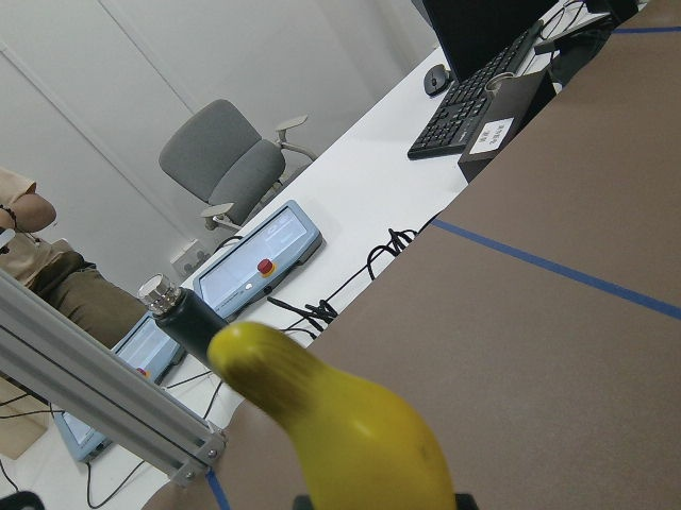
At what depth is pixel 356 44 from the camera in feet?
8.067

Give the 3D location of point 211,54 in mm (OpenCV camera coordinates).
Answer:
(-588, -902, 2224)

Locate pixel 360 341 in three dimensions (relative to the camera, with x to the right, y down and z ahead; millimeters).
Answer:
(22, 102, 565)

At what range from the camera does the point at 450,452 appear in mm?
411

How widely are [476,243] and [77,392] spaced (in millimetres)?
445

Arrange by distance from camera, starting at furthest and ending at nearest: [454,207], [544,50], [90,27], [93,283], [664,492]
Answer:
1. [90,27]
2. [93,283]
3. [544,50]
4. [454,207]
5. [664,492]

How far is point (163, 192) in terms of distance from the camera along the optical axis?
7.657ft

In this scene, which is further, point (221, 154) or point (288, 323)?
point (221, 154)

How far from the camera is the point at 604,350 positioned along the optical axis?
39.8 cm

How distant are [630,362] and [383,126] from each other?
3.088ft

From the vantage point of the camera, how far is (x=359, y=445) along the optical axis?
0.112 meters

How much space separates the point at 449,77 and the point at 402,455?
119.8 centimetres

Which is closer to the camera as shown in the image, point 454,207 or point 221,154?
point 454,207

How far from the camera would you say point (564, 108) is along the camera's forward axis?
66.1cm

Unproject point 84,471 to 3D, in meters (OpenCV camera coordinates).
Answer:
(-0.468, 0.399, 0.893)

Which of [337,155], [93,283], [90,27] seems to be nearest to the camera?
[337,155]

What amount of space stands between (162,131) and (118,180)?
29.7 cm

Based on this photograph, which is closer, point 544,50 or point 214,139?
point 544,50

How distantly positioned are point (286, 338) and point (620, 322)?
1.241ft

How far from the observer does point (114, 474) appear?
2.739 ft

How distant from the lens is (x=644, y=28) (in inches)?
27.13

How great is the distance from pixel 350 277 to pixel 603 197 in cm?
43.1

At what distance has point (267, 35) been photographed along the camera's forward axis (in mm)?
2305
